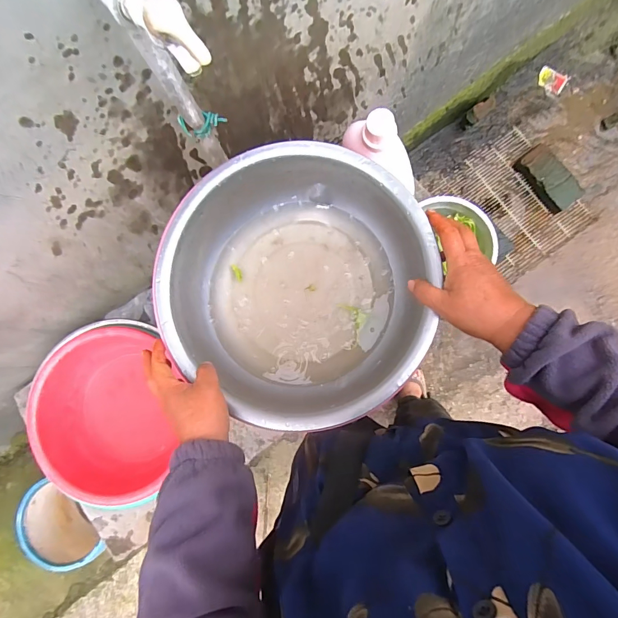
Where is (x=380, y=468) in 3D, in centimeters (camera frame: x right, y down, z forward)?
(6.6, 14.7, 34.6)

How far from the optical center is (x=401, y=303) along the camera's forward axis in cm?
51.4

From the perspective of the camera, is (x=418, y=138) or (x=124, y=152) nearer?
(x=124, y=152)

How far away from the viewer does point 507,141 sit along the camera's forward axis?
138.2 centimetres

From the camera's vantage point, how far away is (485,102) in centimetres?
128.1

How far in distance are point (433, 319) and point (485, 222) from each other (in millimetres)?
515

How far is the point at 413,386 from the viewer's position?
128.2 centimetres

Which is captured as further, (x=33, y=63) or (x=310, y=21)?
(x=310, y=21)

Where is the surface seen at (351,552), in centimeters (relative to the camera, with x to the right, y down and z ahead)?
(3.1, 17.5, 27.1)

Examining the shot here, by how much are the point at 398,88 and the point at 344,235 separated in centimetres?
58.0

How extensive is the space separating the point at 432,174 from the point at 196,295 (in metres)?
1.165

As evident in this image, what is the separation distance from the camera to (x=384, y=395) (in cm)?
43.6

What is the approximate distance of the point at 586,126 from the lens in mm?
1389

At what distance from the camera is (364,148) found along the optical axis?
0.687 m

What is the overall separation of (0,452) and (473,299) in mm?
1832

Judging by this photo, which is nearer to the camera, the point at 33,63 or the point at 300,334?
the point at 33,63

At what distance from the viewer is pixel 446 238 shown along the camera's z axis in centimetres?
41.9

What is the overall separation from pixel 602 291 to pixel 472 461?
1472mm

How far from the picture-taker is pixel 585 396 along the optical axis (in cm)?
32.9

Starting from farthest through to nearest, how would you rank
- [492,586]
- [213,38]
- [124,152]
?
1. [124,152]
2. [213,38]
3. [492,586]

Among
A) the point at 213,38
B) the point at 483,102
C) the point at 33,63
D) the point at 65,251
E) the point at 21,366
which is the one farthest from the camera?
the point at 483,102

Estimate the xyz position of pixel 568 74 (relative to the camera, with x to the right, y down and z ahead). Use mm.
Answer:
(967, -873, 1401)

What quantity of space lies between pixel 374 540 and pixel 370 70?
32.31 inches
